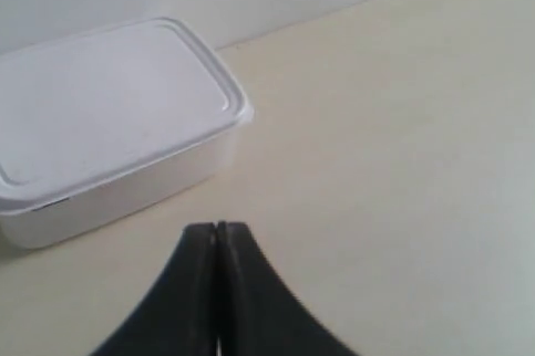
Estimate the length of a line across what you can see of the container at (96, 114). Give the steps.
Actual size ≈ 14.3 cm
Opposite edges: (69, 36), (136, 210)
Size in the image = sqrt((136 - 69)^2 + (210 - 36)^2) = 186 px
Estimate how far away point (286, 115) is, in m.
0.474
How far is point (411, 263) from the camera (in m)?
0.382
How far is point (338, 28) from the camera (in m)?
0.570
